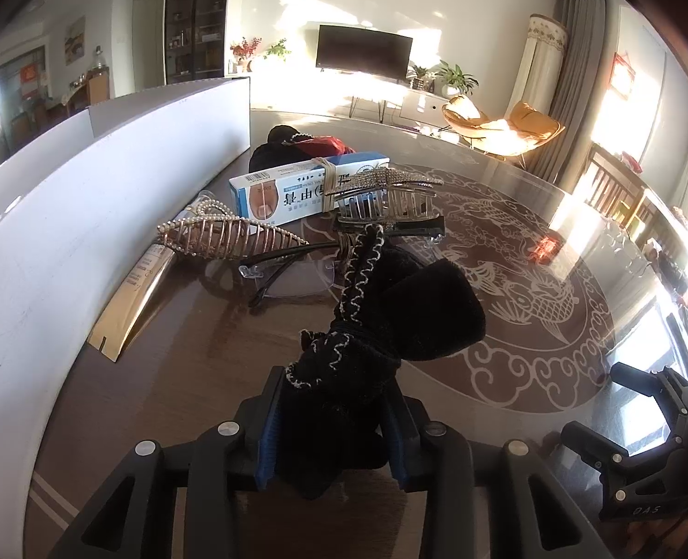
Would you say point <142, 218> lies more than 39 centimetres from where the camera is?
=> no
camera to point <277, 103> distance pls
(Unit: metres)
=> 2.40 metres
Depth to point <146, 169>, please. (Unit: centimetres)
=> 16 centimetres
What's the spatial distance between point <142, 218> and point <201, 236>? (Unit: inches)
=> 3 inches
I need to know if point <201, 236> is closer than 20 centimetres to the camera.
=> yes
